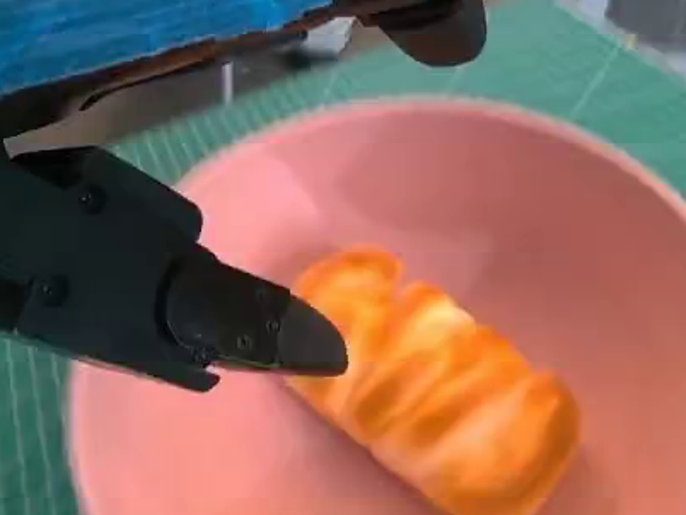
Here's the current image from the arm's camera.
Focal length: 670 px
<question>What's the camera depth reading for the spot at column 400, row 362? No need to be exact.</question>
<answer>0.23 meters</answer>
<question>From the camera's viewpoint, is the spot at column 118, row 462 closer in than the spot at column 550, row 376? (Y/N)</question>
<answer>Y</answer>
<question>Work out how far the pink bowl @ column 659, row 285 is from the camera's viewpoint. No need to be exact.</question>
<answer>0.22 meters</answer>
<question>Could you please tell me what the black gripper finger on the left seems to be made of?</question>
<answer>Hard black plastic or metal</answer>
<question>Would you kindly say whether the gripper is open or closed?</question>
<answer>The gripper is open, with a wide gap between its two fingers.</answer>
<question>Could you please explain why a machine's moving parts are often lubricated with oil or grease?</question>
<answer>Lubrication reduces friction and wear between the moving parts.</answer>
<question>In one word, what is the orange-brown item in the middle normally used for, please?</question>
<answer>Eating</answer>
